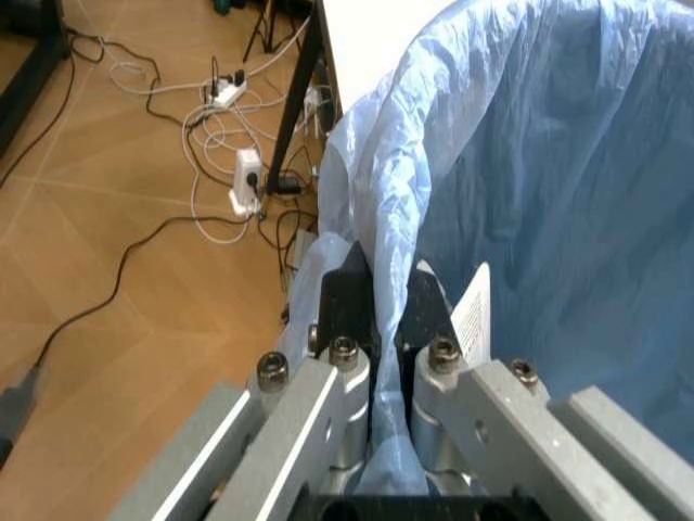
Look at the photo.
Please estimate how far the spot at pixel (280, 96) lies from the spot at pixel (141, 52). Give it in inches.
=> Approximately 23.9in.
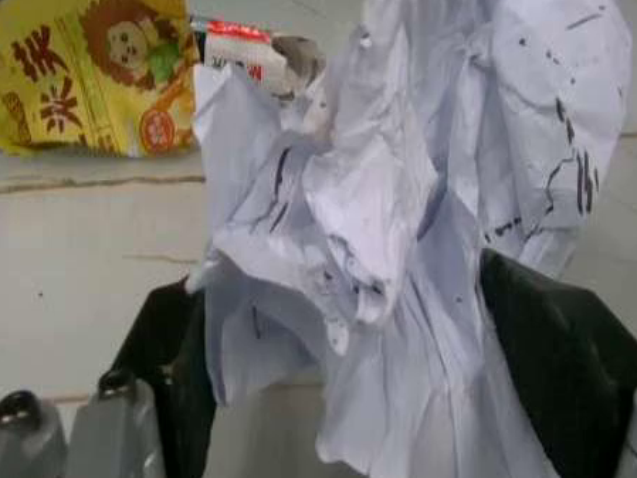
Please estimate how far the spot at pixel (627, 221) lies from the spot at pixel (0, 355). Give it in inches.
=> Approximately 8.4in.
